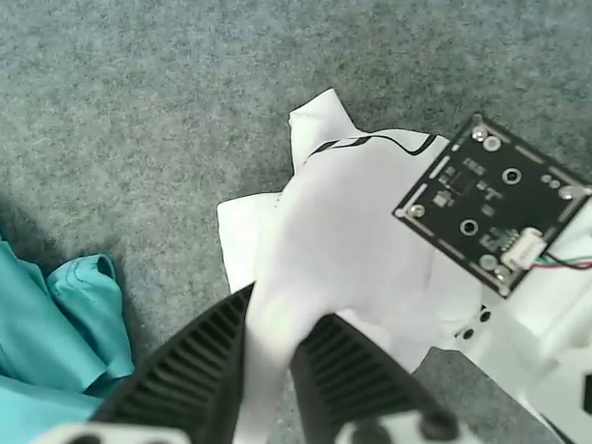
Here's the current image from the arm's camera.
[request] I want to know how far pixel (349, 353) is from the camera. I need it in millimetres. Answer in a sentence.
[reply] The distance between the lens and pixel (349, 353) is 101 millimetres.
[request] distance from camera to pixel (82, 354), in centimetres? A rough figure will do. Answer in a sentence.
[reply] The depth of pixel (82, 354) is 23 centimetres.
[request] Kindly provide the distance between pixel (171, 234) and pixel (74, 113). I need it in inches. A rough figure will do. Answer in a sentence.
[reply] A string stretched from pixel (171, 234) to pixel (74, 113) would measure 4 inches.
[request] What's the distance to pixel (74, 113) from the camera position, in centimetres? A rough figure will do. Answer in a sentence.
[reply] Seen from the camera, pixel (74, 113) lies at a depth of 27 centimetres.
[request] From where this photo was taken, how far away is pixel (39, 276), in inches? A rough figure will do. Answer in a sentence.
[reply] The camera is separated from pixel (39, 276) by 10 inches.
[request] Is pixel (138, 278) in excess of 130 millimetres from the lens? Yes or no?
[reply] yes
